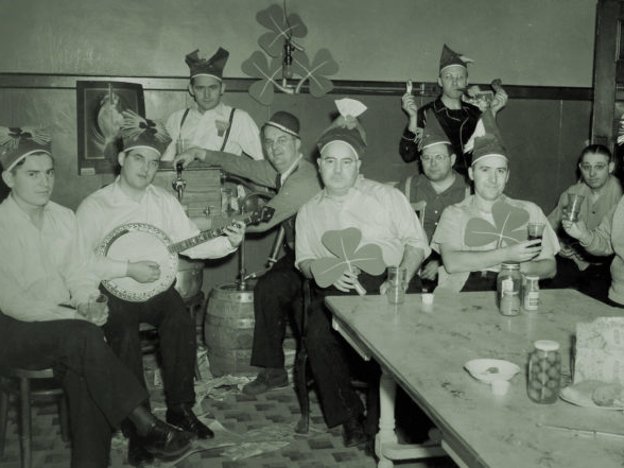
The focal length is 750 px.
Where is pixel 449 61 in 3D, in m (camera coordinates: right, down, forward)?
(1.05, -1.32, 5.69)

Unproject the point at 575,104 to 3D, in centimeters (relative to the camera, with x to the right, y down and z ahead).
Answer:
(231, -113, 649)

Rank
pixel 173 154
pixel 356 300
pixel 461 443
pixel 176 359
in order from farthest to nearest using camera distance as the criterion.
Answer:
pixel 173 154
pixel 176 359
pixel 356 300
pixel 461 443

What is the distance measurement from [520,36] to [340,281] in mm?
3656

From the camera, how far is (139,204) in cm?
395

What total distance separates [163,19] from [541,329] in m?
4.17

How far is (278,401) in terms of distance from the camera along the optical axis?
4.39m

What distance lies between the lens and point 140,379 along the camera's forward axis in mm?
3742

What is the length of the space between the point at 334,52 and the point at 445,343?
156 inches

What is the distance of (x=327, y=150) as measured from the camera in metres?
3.89

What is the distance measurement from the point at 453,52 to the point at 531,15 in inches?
42.2

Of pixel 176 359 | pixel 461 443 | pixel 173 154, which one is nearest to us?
pixel 461 443

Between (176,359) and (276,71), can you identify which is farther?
(276,71)

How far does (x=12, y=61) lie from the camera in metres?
5.61

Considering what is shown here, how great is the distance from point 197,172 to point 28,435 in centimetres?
196

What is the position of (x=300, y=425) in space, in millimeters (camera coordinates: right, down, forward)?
(-58, 1007, 3940)

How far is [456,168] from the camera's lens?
18.7 feet

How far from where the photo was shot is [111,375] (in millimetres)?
3264

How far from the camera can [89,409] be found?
3.24m

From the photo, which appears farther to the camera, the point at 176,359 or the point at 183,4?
the point at 183,4

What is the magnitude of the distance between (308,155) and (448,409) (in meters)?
4.30

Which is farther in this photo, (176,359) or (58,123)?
(58,123)

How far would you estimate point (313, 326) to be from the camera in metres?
3.75
